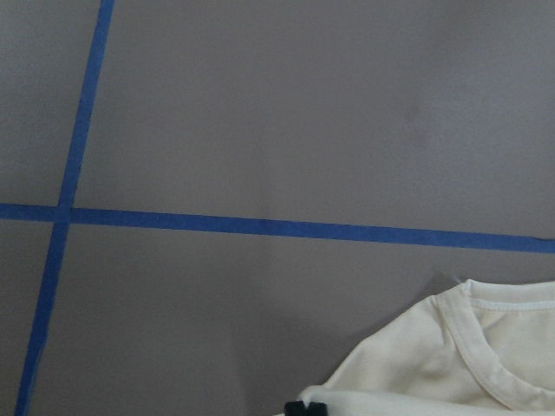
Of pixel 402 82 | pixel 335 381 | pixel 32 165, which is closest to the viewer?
pixel 335 381

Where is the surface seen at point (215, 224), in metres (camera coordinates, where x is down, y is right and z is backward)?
(0.009, -0.039, -0.254)

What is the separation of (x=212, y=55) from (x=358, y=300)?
0.195 m

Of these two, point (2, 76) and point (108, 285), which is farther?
point (2, 76)

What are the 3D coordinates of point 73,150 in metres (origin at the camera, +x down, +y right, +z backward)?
(-0.039, -0.134, -0.263)

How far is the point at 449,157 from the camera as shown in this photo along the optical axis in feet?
0.884

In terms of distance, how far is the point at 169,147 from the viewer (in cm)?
26.6

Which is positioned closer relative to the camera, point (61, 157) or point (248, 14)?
point (61, 157)

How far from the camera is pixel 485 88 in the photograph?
284mm

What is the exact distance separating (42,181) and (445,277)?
0.261m

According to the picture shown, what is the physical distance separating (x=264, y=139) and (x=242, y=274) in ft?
0.296

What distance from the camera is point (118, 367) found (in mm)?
231

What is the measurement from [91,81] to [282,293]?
195 mm

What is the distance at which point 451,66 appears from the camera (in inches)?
11.34

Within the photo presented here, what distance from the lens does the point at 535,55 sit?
0.292 m

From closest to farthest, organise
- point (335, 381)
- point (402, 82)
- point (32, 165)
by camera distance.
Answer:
point (335, 381), point (32, 165), point (402, 82)

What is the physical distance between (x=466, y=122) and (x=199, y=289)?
0.688ft

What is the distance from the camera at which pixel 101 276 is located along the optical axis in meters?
0.244

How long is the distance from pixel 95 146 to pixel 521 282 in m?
0.284

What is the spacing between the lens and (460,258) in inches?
9.92

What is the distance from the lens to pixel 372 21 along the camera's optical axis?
29.6 cm

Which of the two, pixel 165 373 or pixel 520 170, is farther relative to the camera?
pixel 520 170

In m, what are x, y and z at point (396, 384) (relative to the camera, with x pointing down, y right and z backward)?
(0.099, 0.067, -0.228)
